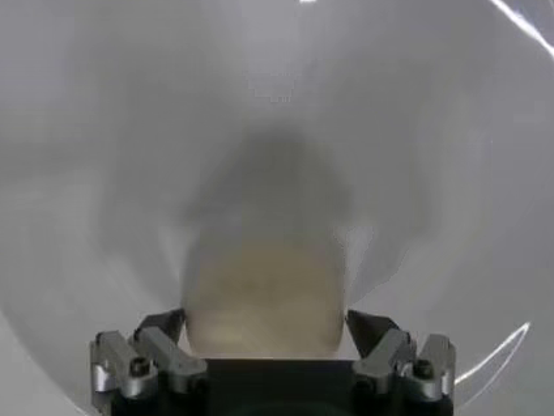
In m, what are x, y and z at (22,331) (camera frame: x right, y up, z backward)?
(-0.134, -0.065, -0.214)

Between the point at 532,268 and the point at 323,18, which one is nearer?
the point at 323,18

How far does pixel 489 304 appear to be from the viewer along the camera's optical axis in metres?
0.264

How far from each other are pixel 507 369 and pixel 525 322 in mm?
31

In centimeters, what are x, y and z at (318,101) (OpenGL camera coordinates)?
(2.2, 5.9, -24.1)

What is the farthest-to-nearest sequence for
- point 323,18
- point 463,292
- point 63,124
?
point 463,292 → point 323,18 → point 63,124

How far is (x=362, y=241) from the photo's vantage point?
0.250m

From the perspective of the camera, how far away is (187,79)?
0.229 meters

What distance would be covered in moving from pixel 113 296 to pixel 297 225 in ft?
0.359

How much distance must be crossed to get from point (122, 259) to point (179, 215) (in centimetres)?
4.0

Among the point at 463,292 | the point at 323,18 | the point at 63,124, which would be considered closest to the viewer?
the point at 63,124

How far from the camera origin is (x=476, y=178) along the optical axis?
25.6cm

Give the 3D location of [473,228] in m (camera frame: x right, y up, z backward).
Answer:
(0.114, -0.012, -0.258)

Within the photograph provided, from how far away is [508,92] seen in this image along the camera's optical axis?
25.1 cm

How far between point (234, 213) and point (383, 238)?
87 millimetres

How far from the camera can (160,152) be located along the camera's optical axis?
0.750 ft

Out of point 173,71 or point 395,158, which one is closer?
point 173,71

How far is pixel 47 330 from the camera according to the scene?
0.217 meters

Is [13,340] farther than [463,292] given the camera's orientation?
No

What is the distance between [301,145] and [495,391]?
0.630 ft

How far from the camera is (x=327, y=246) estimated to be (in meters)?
0.246

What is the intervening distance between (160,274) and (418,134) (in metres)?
0.166

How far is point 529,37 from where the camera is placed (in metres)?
0.246
